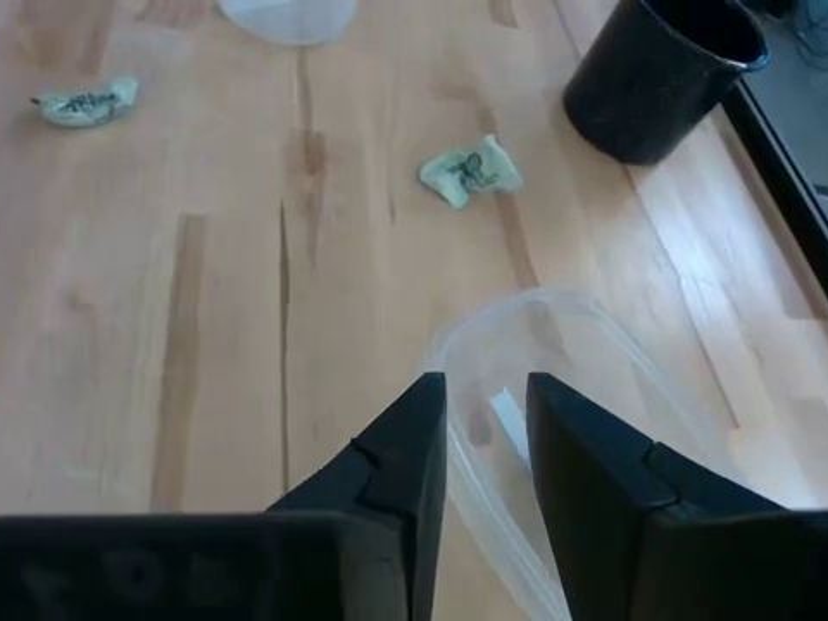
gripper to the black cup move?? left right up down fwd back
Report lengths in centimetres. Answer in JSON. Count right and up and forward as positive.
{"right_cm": 11.7, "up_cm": 8.0, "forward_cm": 25.0}
